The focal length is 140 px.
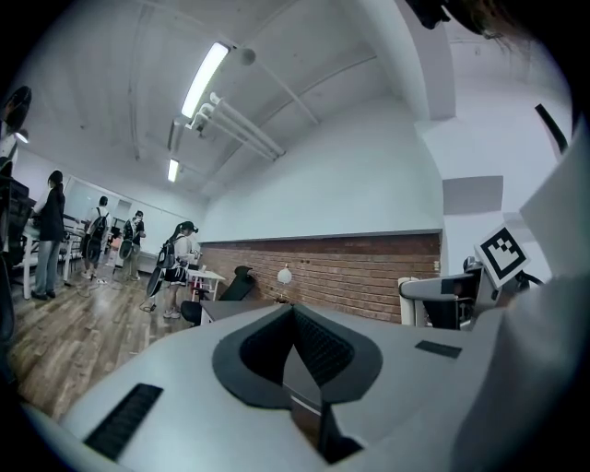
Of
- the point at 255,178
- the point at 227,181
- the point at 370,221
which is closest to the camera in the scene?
the point at 370,221

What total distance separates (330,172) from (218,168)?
2.936 m

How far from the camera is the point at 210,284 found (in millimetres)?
2137

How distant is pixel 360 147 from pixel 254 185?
178.3 centimetres

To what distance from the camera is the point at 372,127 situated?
3.477ft

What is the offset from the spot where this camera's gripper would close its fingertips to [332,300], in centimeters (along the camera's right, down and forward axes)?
(32.1, 47.4, 98.1)

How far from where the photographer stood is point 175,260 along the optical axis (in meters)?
1.703

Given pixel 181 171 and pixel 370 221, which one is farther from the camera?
pixel 181 171

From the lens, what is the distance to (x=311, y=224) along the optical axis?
4.208 feet

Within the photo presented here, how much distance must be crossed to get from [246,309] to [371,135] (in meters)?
1.895

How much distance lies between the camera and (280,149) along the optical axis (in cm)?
193.0

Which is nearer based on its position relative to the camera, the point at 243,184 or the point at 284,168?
the point at 284,168

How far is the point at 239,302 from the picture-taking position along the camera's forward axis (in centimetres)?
109.4

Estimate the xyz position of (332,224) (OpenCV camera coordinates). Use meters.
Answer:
(0.327, -0.110, 1.134)

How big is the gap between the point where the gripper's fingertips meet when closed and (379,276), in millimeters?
1038

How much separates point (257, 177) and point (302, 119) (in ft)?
3.993

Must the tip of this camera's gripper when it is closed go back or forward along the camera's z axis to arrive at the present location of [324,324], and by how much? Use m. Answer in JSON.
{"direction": "back", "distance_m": 0.034}

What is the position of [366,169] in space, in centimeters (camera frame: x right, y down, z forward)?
(62.2, -58.3, 103.3)

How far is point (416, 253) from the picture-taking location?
0.775 meters

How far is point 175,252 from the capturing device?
1.714 m

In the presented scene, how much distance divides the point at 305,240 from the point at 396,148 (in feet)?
3.937

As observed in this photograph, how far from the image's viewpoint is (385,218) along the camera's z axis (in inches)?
33.73

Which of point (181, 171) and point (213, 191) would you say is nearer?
point (181, 171)

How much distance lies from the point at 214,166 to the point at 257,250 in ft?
8.341

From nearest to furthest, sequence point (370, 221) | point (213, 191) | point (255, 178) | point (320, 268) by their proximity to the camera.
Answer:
point (370, 221) → point (320, 268) → point (255, 178) → point (213, 191)

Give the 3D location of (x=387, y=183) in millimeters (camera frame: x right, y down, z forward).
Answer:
(709, -405, 890)

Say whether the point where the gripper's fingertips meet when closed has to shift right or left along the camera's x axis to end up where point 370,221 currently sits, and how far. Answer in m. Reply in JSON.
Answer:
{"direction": "right", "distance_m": 0.549}
